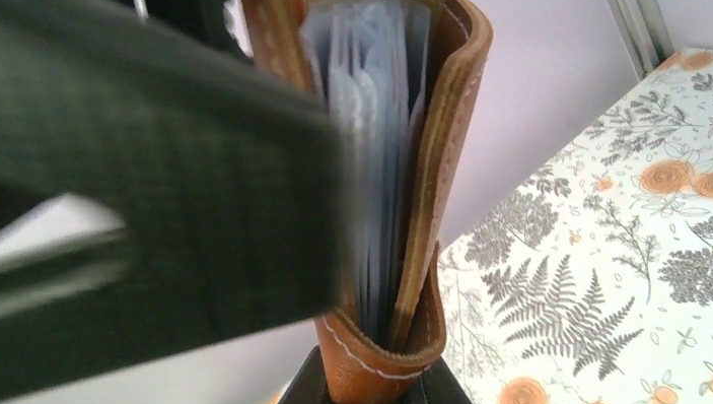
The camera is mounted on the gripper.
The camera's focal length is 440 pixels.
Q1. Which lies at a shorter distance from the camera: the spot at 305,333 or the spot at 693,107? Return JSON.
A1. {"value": "spot at 693,107"}

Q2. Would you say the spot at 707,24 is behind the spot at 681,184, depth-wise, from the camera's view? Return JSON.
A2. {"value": true}

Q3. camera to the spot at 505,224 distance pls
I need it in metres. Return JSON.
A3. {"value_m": 0.473}

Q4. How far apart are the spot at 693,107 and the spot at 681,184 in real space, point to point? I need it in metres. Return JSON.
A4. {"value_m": 0.099}

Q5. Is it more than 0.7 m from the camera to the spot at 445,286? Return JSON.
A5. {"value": false}

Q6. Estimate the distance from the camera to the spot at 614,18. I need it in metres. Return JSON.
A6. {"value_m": 0.475}

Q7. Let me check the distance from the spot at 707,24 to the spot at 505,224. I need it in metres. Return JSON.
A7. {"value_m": 0.285}

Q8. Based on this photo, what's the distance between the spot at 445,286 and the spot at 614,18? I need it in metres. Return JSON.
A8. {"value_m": 0.351}

